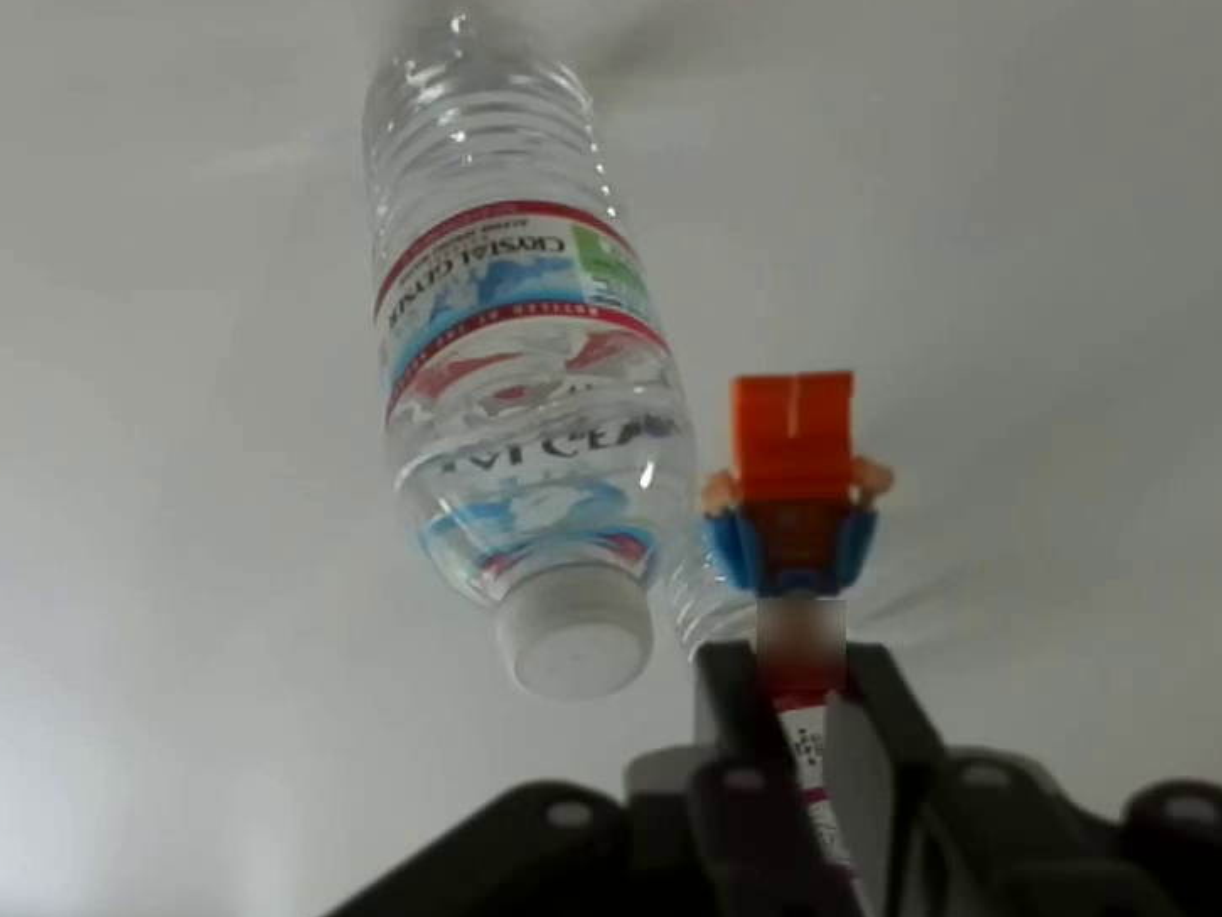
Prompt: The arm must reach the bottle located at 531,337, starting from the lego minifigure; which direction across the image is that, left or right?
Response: Left

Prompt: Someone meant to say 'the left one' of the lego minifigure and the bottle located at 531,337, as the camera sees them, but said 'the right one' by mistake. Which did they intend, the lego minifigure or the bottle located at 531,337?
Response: The bottle

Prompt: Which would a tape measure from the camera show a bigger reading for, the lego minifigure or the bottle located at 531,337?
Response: The bottle

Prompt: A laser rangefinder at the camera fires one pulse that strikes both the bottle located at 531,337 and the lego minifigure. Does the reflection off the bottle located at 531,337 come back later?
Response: Yes

